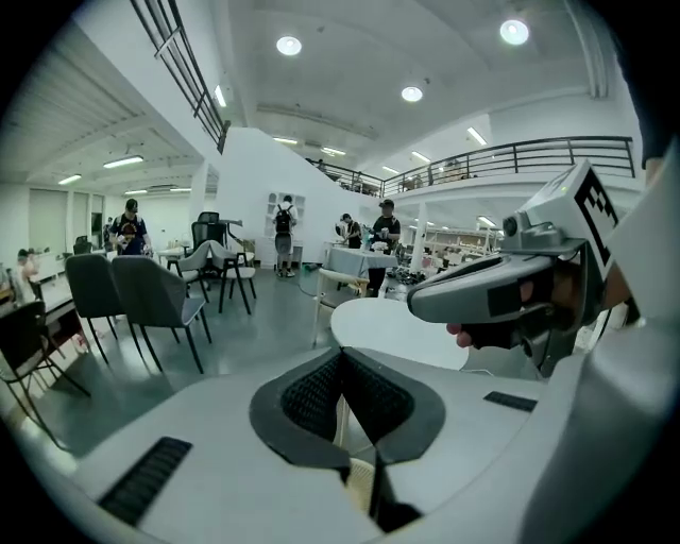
the table near column 394, row 329 z distance from camera = 1.8 feet
the spot at pixel column 230, row 312 distance from lens = 5.5 feet
distance from the spot at pixel column 211, row 318 to the table near column 394, row 329 = 6.3 feet
camera depth of the spot at pixel column 459, row 197 = 12.2 feet
depth to the spot at pixel column 282, row 171 = 12.9 feet
